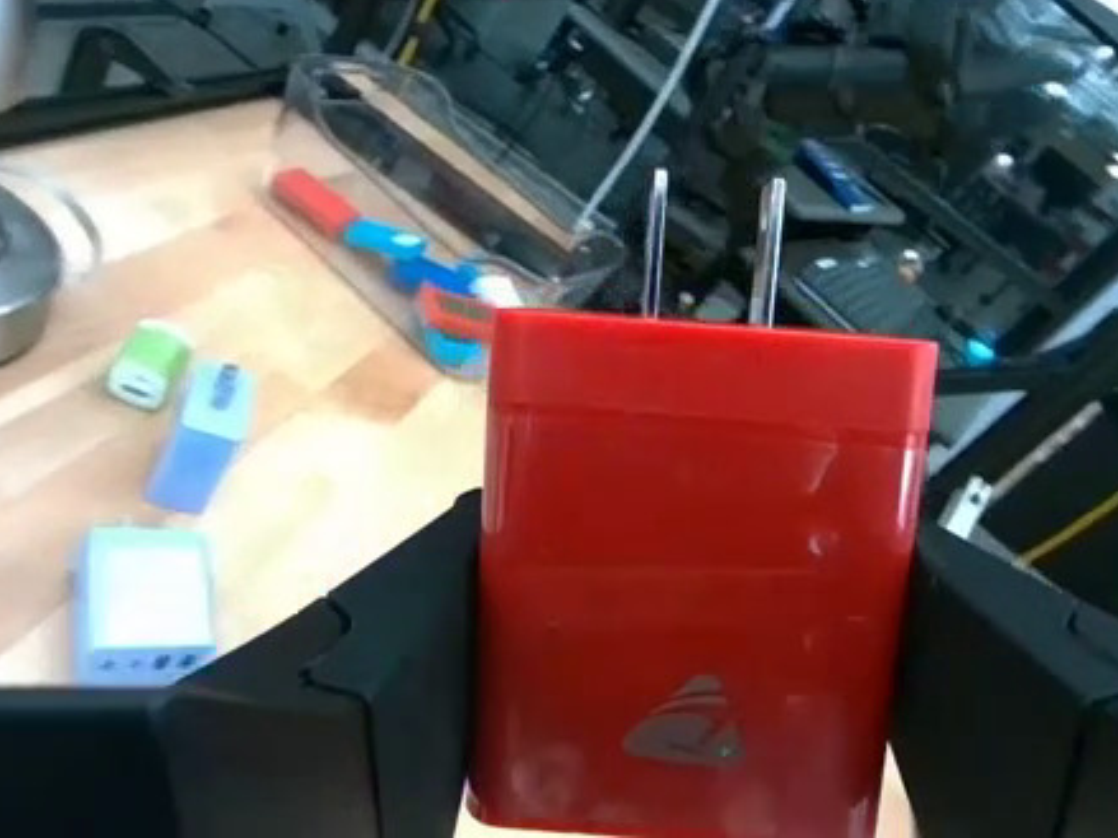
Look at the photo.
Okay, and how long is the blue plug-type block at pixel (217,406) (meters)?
0.074 meters
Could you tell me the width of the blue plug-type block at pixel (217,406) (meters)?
0.027 meters
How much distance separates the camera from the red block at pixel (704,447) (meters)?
0.082 meters
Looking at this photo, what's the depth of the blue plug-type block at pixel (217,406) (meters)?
0.371 meters
